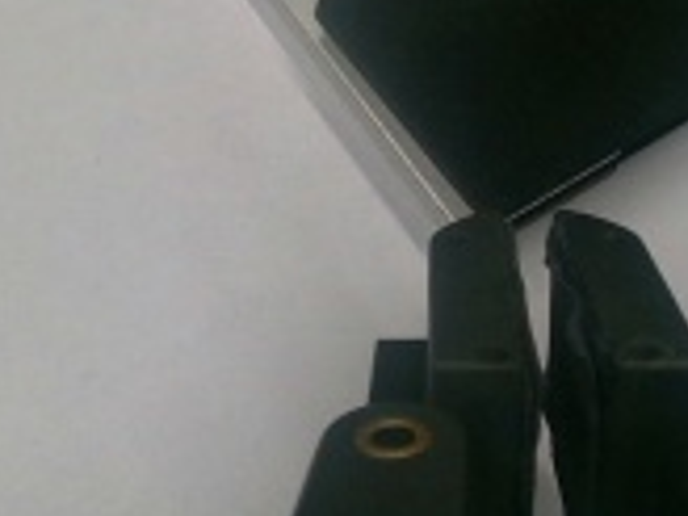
Question: depth from camera for the spot at pixel [207, 463]
a. 75 mm
b. 122 mm
c. 28 mm
d. 46 mm
Answer: b.

Question: Estimate the distance from the camera to the spot at pixel [501, 396].
a. 73 mm
b. 50 mm
Answer: a.

Question: Range to the spot at pixel [165, 60]?
a. 242 mm
b. 152 mm
c. 96 mm
Answer: b.

Question: Compute the depth of the spot at pixel [635, 161] in camera coordinates.
a. 67 mm
b. 16 mm
c. 33 mm
d. 135 mm
Answer: d.

